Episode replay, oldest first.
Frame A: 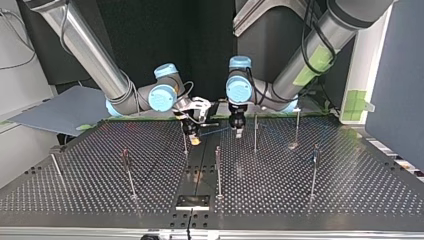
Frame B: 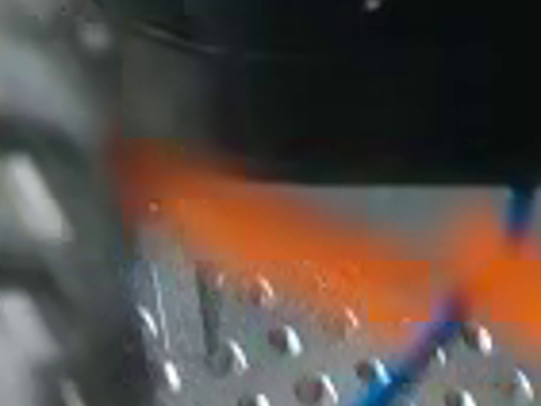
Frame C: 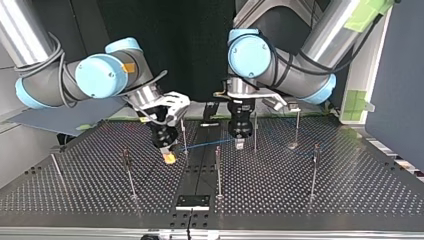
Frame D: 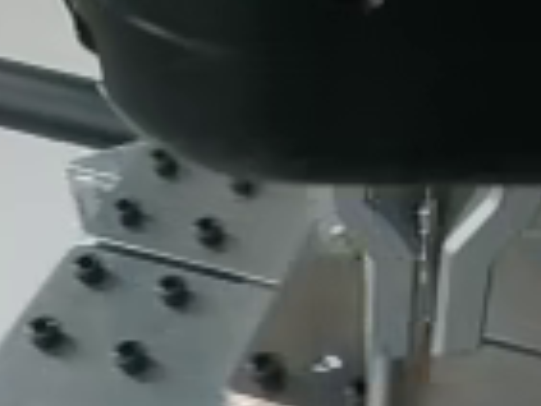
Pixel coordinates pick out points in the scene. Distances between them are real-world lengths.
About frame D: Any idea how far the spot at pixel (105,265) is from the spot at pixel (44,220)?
41.7 in
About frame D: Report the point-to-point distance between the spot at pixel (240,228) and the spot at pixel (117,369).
2.9 in
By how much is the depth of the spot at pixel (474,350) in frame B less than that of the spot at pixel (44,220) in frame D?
46.3 in
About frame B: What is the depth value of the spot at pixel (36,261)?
9.9 in
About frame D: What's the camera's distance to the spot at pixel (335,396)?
13.4 in
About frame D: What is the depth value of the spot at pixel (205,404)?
13.7 in
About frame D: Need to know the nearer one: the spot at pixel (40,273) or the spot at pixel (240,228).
the spot at pixel (240,228)
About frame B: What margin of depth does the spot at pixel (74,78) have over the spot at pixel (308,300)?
1.5 in
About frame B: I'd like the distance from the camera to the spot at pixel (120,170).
10.8 in
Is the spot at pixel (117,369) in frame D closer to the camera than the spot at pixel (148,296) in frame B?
no
